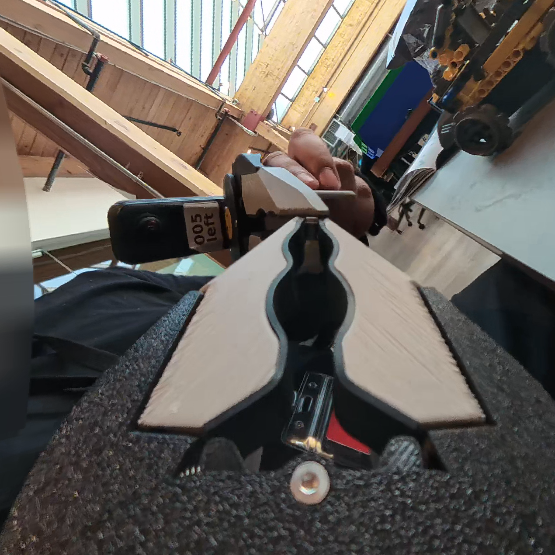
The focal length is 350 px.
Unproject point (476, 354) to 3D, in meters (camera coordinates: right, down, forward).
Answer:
(0.044, 0.017, 0.074)

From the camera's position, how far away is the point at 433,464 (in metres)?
0.059

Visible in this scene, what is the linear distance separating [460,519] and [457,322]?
4.6 cm

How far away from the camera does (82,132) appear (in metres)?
1.239

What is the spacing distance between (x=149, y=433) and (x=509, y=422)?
65 mm

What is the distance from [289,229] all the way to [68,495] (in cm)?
8.9

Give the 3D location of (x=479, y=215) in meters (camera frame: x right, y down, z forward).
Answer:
(0.117, -0.037, 0.189)

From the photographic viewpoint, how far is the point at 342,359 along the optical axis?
7.6 cm

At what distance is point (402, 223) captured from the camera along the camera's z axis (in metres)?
4.478

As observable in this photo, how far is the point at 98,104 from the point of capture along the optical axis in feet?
4.250

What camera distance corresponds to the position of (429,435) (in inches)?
2.42

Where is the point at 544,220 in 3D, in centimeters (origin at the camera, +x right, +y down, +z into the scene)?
(10.1, -2.2, 12.1)

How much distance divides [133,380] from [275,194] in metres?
0.118

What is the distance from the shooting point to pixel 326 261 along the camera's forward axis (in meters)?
0.126

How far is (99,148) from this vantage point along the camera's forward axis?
4.061ft

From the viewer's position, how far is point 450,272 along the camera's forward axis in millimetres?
2074

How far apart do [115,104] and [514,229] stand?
178.35 inches
